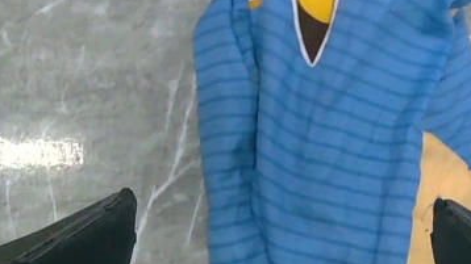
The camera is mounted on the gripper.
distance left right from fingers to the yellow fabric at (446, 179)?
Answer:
Right 9.6 centimetres.
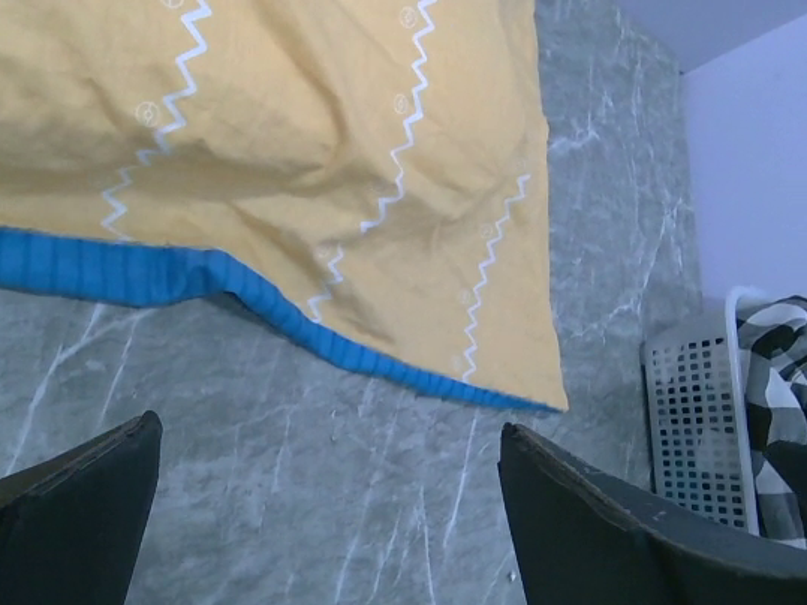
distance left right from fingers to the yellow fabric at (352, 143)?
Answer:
Right 0.3 centimetres.
